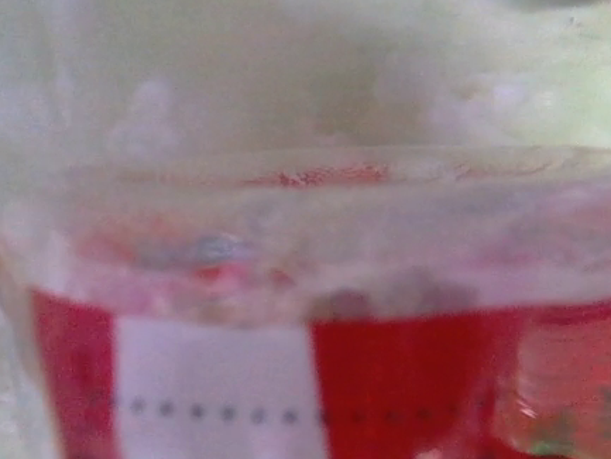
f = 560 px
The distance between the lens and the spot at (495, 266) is eight centimetres.
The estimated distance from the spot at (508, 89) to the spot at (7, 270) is eight centimetres.
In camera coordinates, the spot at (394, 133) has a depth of eight centimetres.
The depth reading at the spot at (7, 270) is nine centimetres.
